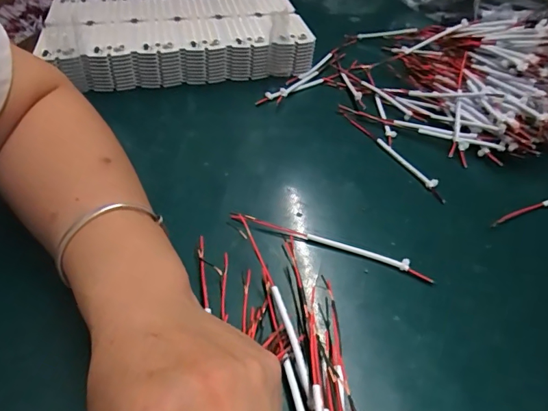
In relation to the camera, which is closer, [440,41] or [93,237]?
[93,237]

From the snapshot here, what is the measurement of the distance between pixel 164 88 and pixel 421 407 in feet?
1.282

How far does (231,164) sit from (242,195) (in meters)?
0.043

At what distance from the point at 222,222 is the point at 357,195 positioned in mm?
113

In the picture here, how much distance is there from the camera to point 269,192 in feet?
1.140

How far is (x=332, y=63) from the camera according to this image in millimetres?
518

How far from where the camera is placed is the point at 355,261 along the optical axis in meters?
0.304

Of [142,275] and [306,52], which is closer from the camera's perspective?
[142,275]

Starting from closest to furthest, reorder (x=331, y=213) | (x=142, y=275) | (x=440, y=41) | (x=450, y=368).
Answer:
(x=142, y=275)
(x=450, y=368)
(x=331, y=213)
(x=440, y=41)

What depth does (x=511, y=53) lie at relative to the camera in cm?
42.1

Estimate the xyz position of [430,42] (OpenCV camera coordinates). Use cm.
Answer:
(18.5, -19.2, 50.1)

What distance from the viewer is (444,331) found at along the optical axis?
10.36 inches

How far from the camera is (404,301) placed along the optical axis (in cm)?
27.9

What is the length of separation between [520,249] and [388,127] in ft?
0.550

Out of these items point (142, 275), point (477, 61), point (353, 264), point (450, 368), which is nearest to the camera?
point (142, 275)

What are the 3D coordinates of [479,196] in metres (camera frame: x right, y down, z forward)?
(0.173, -0.008, 0.356)

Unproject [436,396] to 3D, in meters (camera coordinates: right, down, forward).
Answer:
(0.090, 0.106, 0.234)

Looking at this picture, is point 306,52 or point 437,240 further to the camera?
point 306,52

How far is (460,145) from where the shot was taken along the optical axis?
0.387 m

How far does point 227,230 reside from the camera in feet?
1.061

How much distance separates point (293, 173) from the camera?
365mm

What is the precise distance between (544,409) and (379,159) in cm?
22.3
